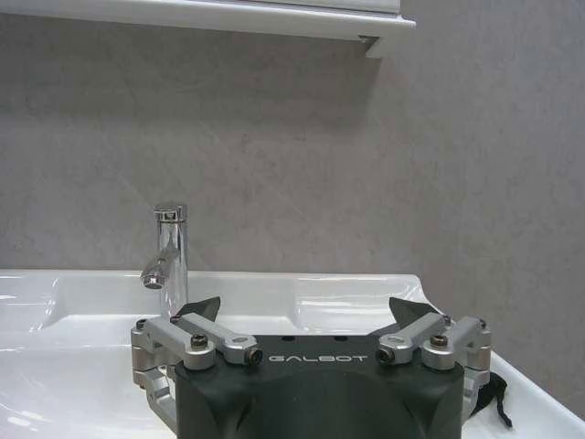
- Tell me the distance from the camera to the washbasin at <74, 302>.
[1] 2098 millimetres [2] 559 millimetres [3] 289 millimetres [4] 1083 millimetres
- 2
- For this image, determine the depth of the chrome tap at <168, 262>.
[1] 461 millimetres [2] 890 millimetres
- 1
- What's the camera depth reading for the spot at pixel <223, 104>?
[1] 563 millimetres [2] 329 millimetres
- 1
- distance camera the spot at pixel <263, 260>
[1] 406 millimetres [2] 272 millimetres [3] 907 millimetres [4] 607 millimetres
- 4
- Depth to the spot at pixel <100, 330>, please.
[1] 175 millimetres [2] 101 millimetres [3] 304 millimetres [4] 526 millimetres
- 4
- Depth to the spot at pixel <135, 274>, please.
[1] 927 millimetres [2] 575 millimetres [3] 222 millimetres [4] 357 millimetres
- 2
